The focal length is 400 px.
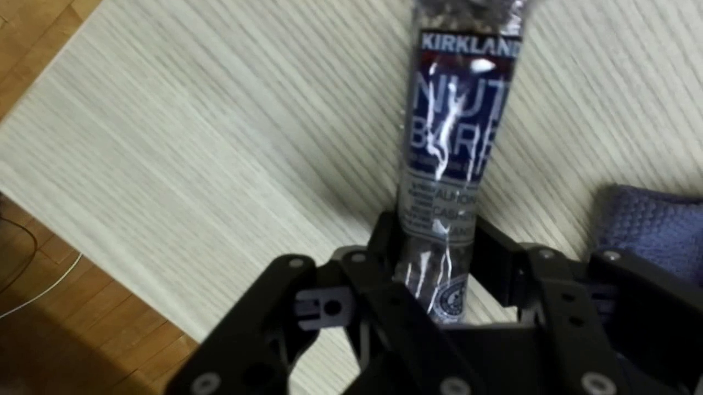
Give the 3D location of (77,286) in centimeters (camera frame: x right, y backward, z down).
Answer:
(-73.5, -106.3, 24.7)

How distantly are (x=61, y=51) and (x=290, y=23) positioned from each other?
0.267ft

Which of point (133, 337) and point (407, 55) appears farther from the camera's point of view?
point (133, 337)

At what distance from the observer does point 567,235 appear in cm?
17.0

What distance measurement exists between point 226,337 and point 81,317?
50.57 inches

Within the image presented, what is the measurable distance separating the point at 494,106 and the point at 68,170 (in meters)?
0.159

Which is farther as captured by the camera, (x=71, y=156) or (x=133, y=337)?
(x=133, y=337)

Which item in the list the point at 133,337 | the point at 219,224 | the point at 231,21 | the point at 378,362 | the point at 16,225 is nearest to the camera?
the point at 378,362

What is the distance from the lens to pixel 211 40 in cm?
13.9

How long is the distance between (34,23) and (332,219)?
0.982 metres

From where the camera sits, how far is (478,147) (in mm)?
126

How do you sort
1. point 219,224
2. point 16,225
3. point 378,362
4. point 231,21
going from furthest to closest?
point 16,225
point 219,224
point 231,21
point 378,362

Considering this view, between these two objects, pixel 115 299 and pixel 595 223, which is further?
pixel 115 299

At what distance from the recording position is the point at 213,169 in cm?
15.7

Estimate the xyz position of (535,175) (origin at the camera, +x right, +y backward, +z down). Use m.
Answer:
(0.071, -0.159, -0.007)

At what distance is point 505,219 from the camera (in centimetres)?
16.7

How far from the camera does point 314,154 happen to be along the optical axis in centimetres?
15.5

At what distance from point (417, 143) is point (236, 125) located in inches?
2.69

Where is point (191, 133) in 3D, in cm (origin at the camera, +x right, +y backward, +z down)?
(-6.2, -15.2, -2.3)

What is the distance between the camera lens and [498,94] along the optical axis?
0.395 feet

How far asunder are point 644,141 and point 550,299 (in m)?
0.100

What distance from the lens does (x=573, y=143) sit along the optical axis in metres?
0.154

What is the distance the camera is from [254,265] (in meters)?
0.174
